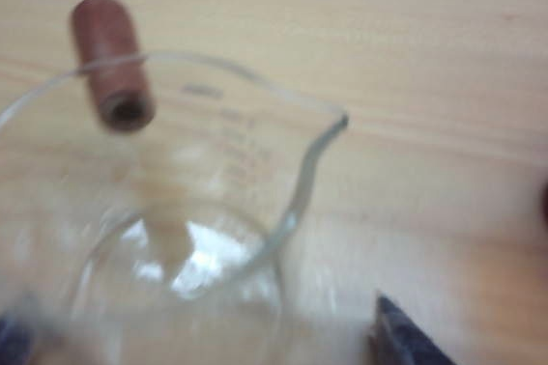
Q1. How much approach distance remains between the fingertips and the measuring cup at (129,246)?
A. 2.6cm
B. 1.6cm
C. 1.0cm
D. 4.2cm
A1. A. 2.6cm

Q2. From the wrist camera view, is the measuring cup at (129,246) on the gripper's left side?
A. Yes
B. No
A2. A. Yes

